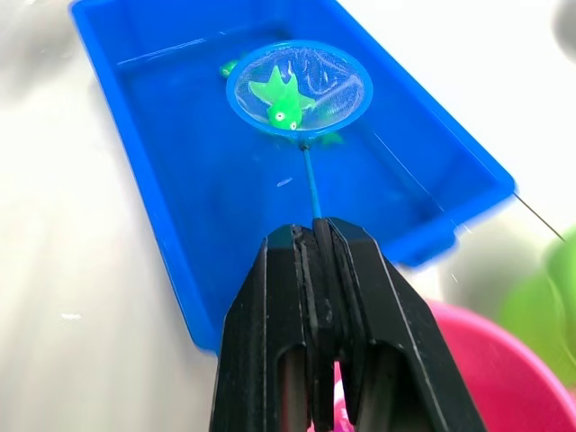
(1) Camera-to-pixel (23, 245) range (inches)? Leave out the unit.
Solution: 10.2
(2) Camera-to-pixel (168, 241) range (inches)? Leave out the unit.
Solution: 6.9
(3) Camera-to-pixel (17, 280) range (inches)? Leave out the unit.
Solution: 9.6
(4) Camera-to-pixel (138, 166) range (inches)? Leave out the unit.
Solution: 8.0
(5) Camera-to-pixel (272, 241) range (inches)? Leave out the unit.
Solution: 3.0
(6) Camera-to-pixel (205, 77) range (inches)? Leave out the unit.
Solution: 12.4
